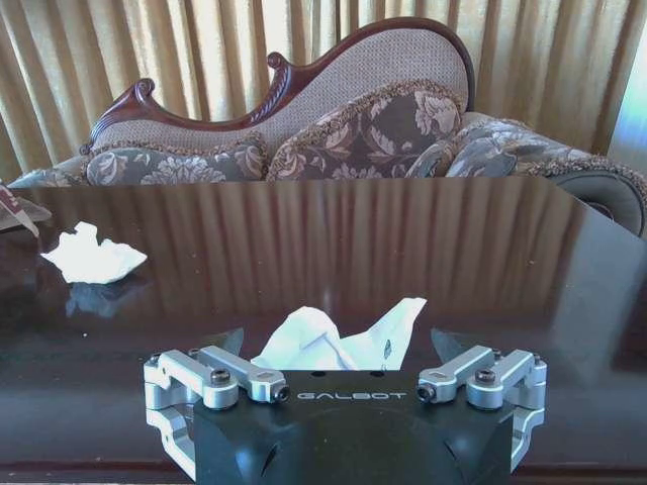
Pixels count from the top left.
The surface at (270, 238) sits 42.1 centimeters from the camera.
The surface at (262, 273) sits 35.9 centimeters from the camera.
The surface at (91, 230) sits 35.3 centimeters from the camera.
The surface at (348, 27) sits 203.1 centimeters from the camera.
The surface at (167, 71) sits 212.9 centimeters from the camera.
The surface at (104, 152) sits 151.8 centimeters from the camera.
